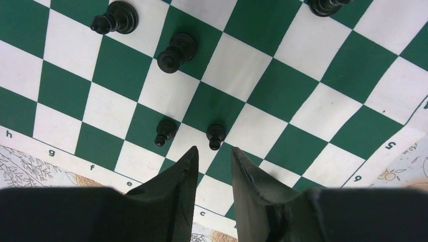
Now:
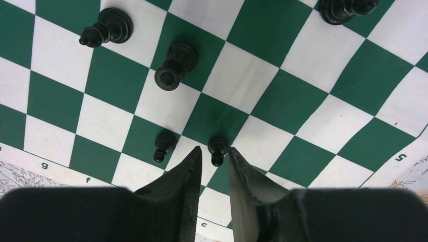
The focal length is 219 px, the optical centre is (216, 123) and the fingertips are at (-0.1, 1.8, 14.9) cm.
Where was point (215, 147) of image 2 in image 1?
[213, 132]
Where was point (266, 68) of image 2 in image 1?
[261, 58]
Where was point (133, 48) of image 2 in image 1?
[138, 39]
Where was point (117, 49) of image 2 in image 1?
[123, 40]
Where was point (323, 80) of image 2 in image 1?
[314, 69]
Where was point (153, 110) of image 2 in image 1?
[155, 98]
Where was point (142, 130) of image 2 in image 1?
[144, 117]
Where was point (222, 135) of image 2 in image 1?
[220, 123]
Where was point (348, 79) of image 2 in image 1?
[337, 68]
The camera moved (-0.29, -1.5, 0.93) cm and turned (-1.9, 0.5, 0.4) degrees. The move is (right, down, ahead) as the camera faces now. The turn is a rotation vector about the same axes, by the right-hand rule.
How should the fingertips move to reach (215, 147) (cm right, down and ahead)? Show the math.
Match in image 1: (213, 132)
Lens distortion: small
Without the rotation = (213, 132) rotated by (1.9, -0.5, -0.4) degrees = (211, 125)
Parallax in y = 125 − 147 = -22 px
Pixels from centre = 125 − 123 = 2 px
Depth = (focal length × move down − pixels from centre × move ahead) / parallax = (219 × (-1.5) − 2 × 0.93) / (-22) = (-328.5 − 1.86) / (-22) = -330.36 / (-22) = 15.0 cm
Right of the camera = (x − centre x) × depth / focal length = (215 − 216) × 15.0 / 219 = -0.1 cm
Down from the camera = (y − centre y) × depth / focal length = (147 − 123) × 15.0 / 219 = 1.6 cm
Offset = (right, down, depth) − fingertips = (-0.1, 1.6, 15.0) − (-0.1, 1.8, 14.9) = (0.0, -0.2, 0.1) cm
Between the fingers? yes
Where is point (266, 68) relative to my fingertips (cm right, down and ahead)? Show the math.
Match in image 1: (261, 58)
Lens distortion: small
Without the rotation = (261, 58) rotated by (1.9, -0.5, -0.4) degrees = (259, 50)
Parallax in y = 50 − 68 = -18 px
Pixels from centre = 50 − 123 = -73 px
Depth = (focal length × move down − pixels from centre × move ahead) / parallax = (219 × (-1.5) − (-73) × 0.93) / (-18) = (-328.5 − (-67.89)) / (-18) = -260.61 / (-18) = 14.5 cm
Right of the camera = (x − centre x) × depth / focal length = (266 − 216) × 14.5 / 219 = 3.3 cm
Down from the camera = (y − centre y) × depth / focal length = (68 − 123) × 14.5 / 219 = -3.6 cm
Offset = (right, down, depth) − fingertips = (3.3, -3.6, 14.5) − (-0.1, 1.8, 14.9) = (3.4, -5.4, -0.4) cm
Between the fingers? no
